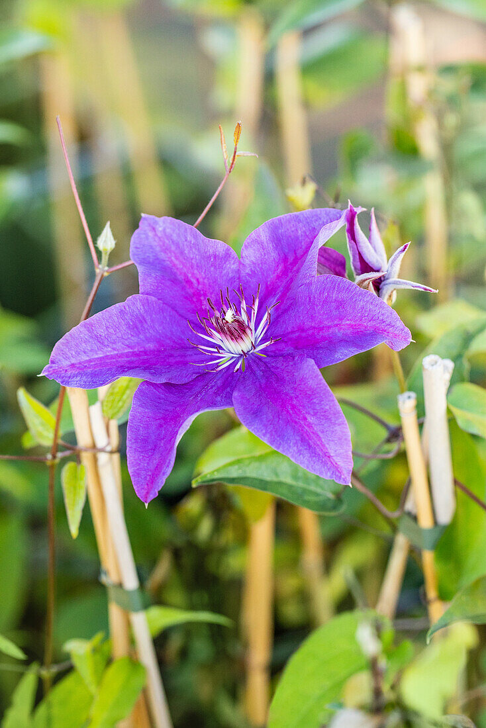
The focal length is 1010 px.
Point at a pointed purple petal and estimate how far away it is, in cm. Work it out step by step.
Pixel: (125, 347)
Endpoints: (49, 359), (191, 333)
Size in the image = √((191 − 49)² + (359 − 333)²) = 144 px
Actual size ≈ 5.0 cm
Depth = focal length × actual size ÷ size in the image = 1010 × 5.0 ÷ 144 = 35.1 cm
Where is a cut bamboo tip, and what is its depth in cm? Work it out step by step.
Pixel: (437, 435)
Endpoints: (434, 354), (443, 524)
Size in the image = √((443 − 434)² + (524 − 354)²) = 170 px
Actual size ≈ 6.4 cm
Depth = focal length × actual size ÷ size in the image = 1010 × 6.4 ÷ 170 = 38.0 cm
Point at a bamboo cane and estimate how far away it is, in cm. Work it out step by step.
Pixel: (424, 133)
Endpoints: (404, 4), (446, 297)
Size in the image = √((446 − 404)² + (297 − 4)²) = 296 px
Actual size ≈ 18.7 cm
Depth = focal length × actual size ÷ size in the image = 1010 × 18.7 ÷ 296 = 63.8 cm
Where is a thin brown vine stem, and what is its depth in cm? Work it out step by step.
Pixel: (51, 501)
Endpoints: (48, 689), (60, 130)
Size in the image = √((60 − 48)² + (689 − 130)²) = 559 px
Actual size ≈ 22.9 cm
Depth = focal length × actual size ÷ size in the image = 1010 × 22.9 ÷ 559 = 41.4 cm
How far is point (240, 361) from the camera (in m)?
0.366
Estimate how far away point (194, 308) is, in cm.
36.6
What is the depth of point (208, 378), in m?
0.360
